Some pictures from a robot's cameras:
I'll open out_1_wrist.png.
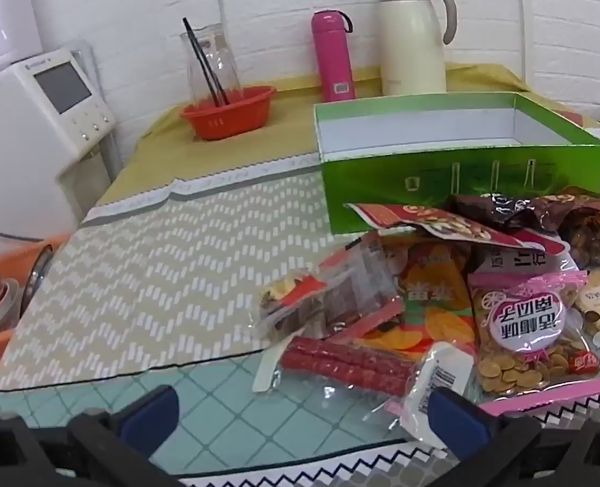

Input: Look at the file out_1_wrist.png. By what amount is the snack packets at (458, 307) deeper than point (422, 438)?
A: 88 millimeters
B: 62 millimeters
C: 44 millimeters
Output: B: 62 millimeters
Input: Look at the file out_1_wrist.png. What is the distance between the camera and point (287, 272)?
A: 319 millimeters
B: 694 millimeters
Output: A: 319 millimeters
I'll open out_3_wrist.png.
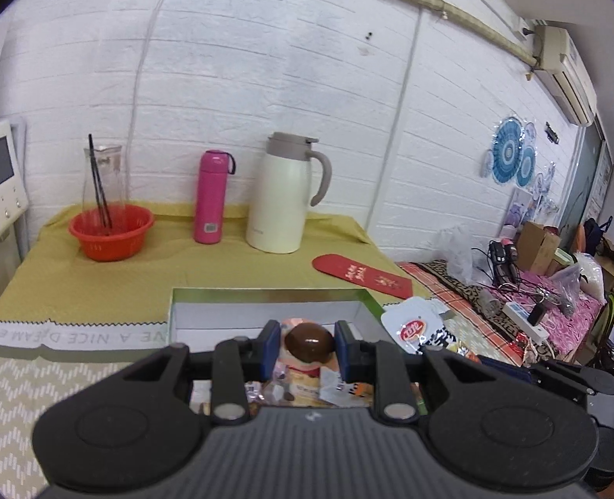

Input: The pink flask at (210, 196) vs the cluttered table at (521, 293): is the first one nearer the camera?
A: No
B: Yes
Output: B: Yes
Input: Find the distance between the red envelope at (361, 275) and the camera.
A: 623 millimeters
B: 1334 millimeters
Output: A: 623 millimeters
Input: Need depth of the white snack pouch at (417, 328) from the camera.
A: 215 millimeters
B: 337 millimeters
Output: A: 215 millimeters
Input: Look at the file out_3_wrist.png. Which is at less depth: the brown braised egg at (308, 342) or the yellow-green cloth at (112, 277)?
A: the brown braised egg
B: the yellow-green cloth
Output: A: the brown braised egg
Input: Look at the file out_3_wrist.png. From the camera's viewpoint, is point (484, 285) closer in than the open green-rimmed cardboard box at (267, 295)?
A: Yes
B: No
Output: B: No
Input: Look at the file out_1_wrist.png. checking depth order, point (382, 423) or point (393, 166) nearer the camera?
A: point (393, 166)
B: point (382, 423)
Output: B: point (382, 423)
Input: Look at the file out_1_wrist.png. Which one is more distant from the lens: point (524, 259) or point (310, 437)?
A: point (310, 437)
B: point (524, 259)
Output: B: point (524, 259)
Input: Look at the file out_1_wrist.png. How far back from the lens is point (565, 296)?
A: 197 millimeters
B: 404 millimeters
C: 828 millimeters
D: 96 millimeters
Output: A: 197 millimeters
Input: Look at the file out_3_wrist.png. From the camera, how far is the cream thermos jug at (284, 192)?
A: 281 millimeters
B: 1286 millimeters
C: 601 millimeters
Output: C: 601 millimeters
